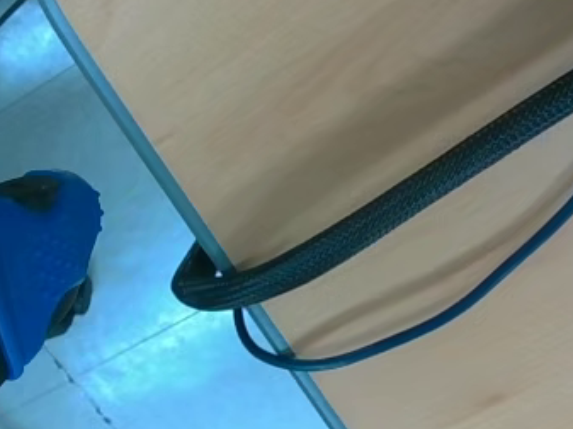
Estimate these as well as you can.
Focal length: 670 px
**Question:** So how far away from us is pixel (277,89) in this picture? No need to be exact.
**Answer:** 10 inches

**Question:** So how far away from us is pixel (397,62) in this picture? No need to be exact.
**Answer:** 10 inches

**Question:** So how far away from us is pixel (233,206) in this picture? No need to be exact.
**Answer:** 11 inches

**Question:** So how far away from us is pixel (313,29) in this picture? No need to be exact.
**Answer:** 10 inches

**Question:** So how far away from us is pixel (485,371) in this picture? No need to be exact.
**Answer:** 13 inches

